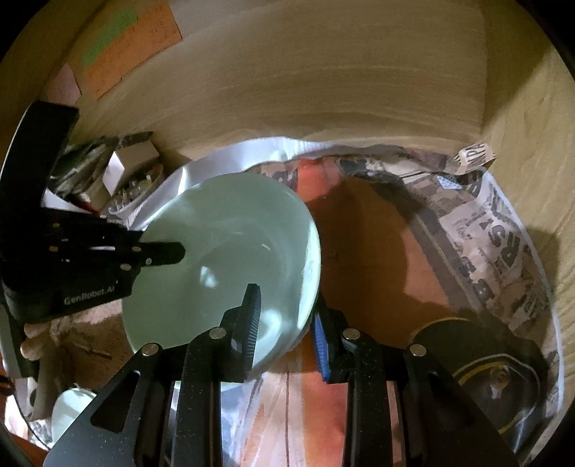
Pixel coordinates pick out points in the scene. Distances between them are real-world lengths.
**Question:** How far is pixel (417, 232) located from pixel (277, 244)?
**Answer:** 0.118 m

**Question:** Between pixel (306, 241) and pixel (285, 120), what's the distance?
**Answer:** 0.163 m

**Question:** Distance of pixel (277, 244) from the lens?
**Answer:** 0.166 m

**Question:** What's the depth of pixel (285, 120) in this frame?
**Answer:** 0.220 m

**Question:** What depth does the camera see pixel (216, 109) at?
**Answer:** 0.220 m

**Question:** Is pixel (306, 241) out past 0.09 m from the camera? Answer yes or no.
**Answer:** yes

**Question:** Calculate the distance from pixel (216, 109) to pixel (455, 342).
**Answer:** 0.312 m

**Question:** What distance is pixel (318, 326) from the camera at?
**Answer:** 0.089 m

